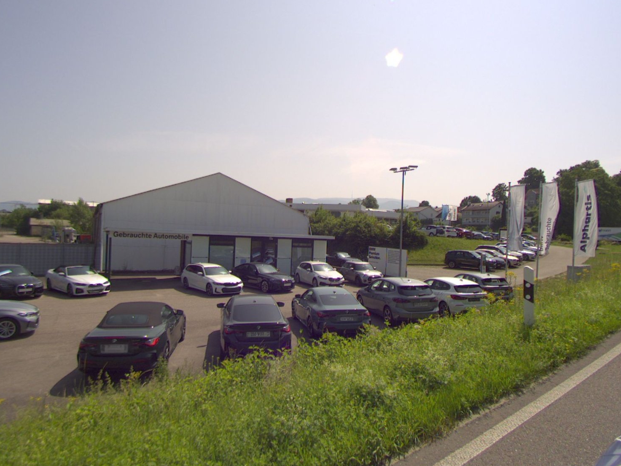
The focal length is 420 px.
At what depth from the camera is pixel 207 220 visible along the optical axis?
3328 cm

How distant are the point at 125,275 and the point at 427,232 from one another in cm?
3142

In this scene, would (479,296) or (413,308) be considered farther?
(479,296)

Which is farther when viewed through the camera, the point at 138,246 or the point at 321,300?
the point at 138,246

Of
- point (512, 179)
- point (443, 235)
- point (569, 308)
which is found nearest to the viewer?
point (569, 308)

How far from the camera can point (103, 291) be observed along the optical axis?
807 inches

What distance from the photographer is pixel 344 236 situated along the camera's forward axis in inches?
1945

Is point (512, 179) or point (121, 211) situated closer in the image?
point (512, 179)

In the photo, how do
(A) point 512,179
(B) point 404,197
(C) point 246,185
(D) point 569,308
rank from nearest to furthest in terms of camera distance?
(D) point 569,308, (A) point 512,179, (B) point 404,197, (C) point 246,185

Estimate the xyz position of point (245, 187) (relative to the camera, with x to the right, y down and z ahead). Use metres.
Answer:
(-5.42, -3.63, 34.86)

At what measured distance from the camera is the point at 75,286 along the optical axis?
64.5 ft

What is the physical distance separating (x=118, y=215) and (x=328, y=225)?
28.0 m

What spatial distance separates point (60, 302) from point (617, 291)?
2007cm

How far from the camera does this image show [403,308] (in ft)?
47.9

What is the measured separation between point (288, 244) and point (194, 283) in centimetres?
851

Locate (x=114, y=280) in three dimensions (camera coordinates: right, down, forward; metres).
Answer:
(-12.31, 2.88, 25.76)

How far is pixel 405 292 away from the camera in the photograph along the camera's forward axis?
1484 centimetres

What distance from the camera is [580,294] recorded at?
8.94 metres

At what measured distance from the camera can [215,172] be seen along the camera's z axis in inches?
1316

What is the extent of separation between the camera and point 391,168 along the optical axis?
94.4 feet

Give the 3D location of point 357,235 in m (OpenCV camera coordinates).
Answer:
(5.32, 0.25, 48.07)

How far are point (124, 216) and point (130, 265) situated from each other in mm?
3477

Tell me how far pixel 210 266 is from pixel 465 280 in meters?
13.0
